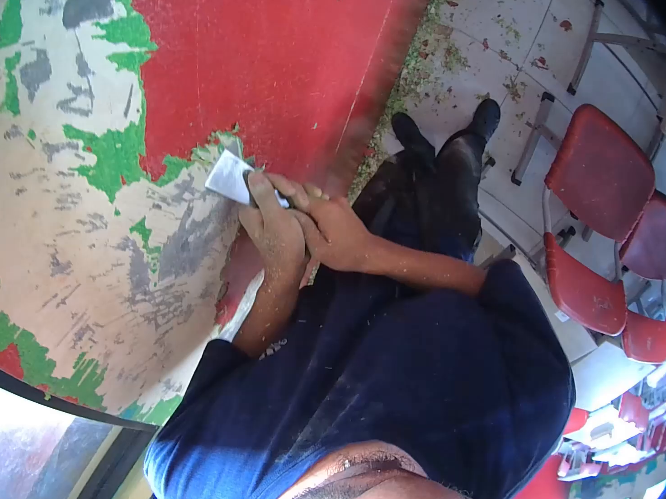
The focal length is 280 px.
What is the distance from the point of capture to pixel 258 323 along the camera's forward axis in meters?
0.353

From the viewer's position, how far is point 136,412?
0.275 m

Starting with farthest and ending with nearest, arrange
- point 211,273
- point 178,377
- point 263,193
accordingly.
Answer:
point 178,377
point 211,273
point 263,193

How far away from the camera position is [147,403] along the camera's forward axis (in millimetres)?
303

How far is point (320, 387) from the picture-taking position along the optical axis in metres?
0.218

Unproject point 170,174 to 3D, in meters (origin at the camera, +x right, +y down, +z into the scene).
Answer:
(-0.123, -0.059, 0.181)

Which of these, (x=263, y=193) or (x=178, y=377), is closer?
(x=263, y=193)

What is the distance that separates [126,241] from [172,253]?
0.075 m

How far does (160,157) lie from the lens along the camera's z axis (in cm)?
16.1

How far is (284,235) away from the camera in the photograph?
0.902ft

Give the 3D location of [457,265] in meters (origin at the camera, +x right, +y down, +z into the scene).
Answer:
(0.169, 0.020, 0.348)

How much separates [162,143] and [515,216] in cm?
147.9

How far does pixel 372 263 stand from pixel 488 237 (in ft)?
2.950

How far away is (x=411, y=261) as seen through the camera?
0.334 m

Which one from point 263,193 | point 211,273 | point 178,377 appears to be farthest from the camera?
point 178,377

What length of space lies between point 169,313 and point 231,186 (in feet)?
0.544

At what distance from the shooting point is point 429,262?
1.119 feet

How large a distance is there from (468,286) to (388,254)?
0.123 meters

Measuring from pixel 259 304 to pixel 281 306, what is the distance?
0.088 ft

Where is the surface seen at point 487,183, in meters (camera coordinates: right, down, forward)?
(0.759, -0.325, 1.183)

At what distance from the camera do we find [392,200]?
0.530m

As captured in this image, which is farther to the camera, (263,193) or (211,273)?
(211,273)
